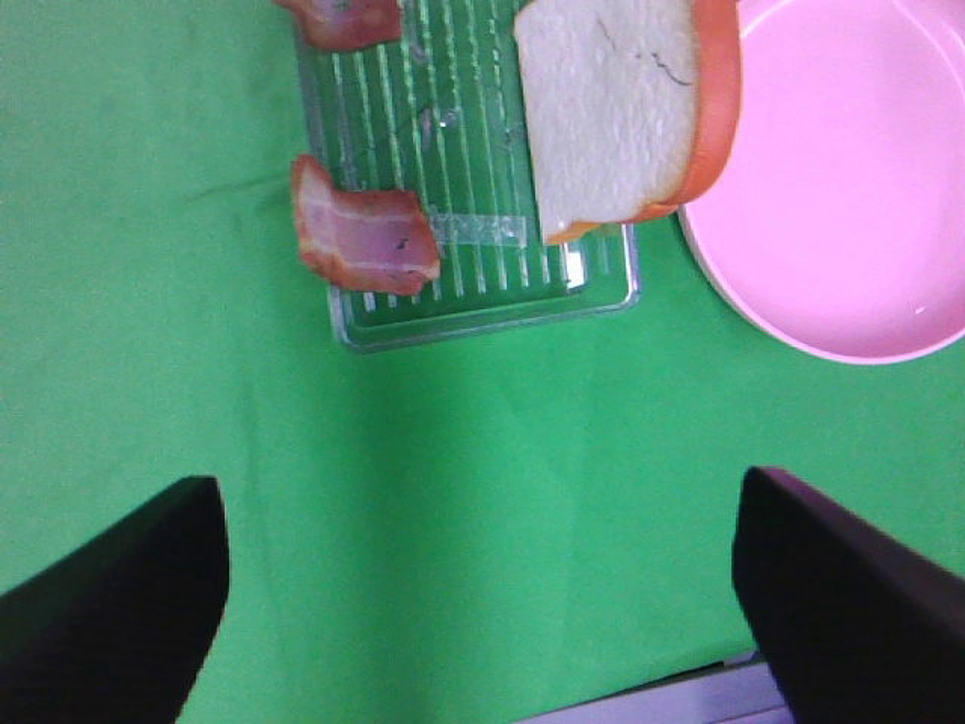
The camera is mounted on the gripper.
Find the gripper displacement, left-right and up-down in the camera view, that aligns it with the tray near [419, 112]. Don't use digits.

Two centimetres left and four centimetres up

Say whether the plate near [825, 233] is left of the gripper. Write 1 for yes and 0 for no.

0

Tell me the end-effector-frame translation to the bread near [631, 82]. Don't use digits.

Six centimetres right, six centimetres up and eighteen centimetres forward

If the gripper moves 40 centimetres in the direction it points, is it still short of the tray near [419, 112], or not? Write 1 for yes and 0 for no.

0

